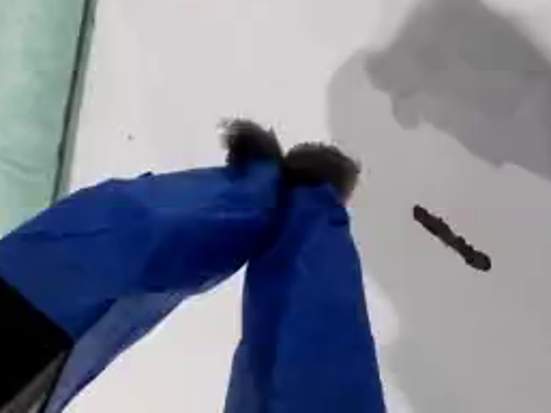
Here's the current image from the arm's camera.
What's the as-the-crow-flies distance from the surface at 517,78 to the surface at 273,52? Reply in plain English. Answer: Straight line: 4.9 cm.
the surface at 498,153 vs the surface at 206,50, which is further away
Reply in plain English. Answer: The surface at 206,50 is farther.
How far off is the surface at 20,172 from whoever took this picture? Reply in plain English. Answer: Roughly 25.5 cm.
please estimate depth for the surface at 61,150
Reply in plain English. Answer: About 24.0 cm.
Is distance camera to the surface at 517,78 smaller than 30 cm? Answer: yes
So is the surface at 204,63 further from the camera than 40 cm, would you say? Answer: no
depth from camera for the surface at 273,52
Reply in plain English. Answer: 17.0 cm.
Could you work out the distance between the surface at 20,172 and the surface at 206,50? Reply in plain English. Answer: My estimate is 8.8 cm.
